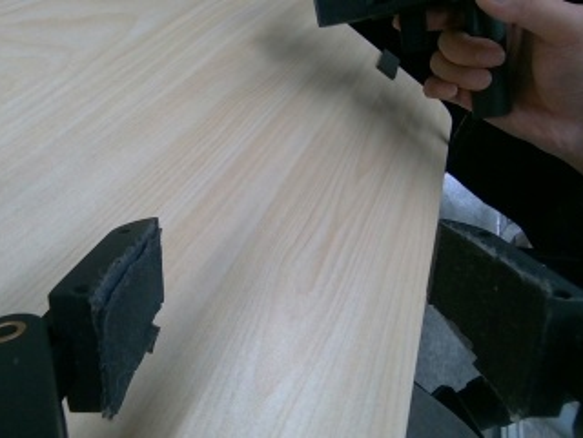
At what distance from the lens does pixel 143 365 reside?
5.24 inches

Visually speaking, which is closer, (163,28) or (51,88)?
(51,88)

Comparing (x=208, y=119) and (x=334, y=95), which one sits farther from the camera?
(x=334, y=95)

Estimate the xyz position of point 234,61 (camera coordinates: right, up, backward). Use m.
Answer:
(-0.038, 0.105, -0.260)

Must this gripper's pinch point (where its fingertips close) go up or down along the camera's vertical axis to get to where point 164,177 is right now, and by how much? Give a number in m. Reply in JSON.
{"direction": "up", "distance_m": 0.027}

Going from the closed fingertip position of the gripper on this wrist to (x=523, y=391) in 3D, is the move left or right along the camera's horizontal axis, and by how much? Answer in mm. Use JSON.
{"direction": "right", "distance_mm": 40}

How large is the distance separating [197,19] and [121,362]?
0.828ft

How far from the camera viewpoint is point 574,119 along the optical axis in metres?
0.271

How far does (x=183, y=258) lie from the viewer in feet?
0.536

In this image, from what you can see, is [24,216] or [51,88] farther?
[51,88]

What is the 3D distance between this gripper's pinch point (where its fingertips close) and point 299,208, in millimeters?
103

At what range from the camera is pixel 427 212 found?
281 millimetres

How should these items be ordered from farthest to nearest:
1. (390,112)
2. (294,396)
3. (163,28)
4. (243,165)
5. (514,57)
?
(390,112) > (514,57) > (163,28) > (243,165) > (294,396)

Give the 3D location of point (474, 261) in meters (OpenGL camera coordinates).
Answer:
(0.038, -0.009, -0.085)

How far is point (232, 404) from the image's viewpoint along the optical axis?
0.142 m

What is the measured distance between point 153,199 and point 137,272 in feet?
0.319

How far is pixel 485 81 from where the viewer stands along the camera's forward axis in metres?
0.274

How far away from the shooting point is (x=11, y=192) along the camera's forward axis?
139 mm

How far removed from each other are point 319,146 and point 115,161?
5.19 inches

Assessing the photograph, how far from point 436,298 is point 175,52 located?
0.209m

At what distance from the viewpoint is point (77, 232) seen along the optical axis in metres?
0.145

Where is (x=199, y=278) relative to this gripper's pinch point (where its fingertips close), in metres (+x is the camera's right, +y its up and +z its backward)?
(-0.040, -0.017, -0.048)

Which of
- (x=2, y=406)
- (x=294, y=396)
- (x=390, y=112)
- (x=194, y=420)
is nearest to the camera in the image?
(x=2, y=406)

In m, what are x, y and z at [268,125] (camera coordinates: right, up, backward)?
(-0.014, 0.057, -0.242)

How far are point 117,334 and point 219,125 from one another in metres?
0.165

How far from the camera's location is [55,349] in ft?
0.200
